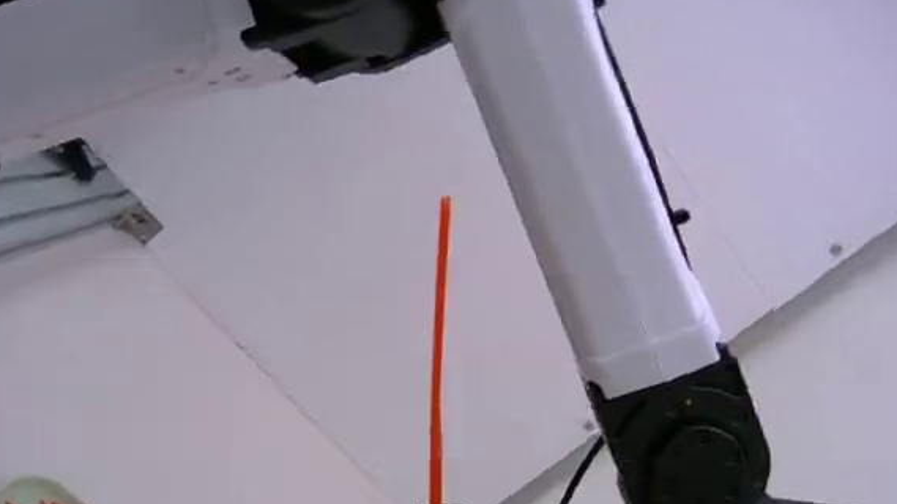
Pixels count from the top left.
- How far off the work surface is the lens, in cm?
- Approximately 37.8 centimetres
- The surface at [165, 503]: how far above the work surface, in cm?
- Approximately 0.0 centimetres
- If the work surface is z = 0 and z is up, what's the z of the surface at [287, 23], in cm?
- Approximately 36.1 centimetres
